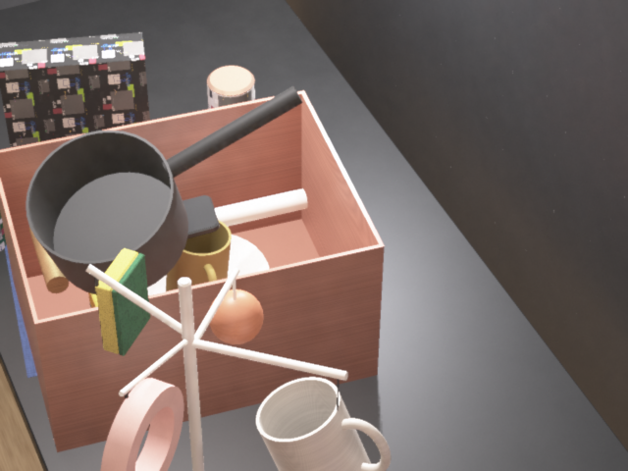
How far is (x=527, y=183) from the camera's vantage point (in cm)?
201.7

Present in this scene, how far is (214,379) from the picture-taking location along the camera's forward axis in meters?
1.799

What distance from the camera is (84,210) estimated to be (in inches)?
71.66

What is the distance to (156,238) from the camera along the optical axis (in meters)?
1.699

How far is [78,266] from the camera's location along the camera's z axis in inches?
66.77

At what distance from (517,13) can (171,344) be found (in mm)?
603

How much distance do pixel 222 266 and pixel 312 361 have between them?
0.516ft

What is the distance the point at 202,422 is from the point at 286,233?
1.122ft

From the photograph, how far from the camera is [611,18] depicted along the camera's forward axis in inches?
67.13

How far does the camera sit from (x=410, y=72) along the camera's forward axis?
7.453 ft

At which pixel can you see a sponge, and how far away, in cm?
(120, 308), 148.0 cm

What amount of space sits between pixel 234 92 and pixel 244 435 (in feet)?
1.702

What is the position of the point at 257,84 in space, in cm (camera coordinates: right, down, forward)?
(-8.5, -22.8, 231.3)

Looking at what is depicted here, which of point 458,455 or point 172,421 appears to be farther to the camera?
point 458,455

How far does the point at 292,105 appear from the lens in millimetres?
1716

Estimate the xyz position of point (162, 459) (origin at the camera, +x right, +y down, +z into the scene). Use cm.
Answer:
(-14.1, 20.9, 142.4)

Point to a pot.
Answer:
(124, 196)

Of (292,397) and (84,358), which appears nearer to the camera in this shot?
(292,397)

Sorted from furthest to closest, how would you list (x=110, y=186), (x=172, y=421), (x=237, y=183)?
(x=237, y=183), (x=110, y=186), (x=172, y=421)
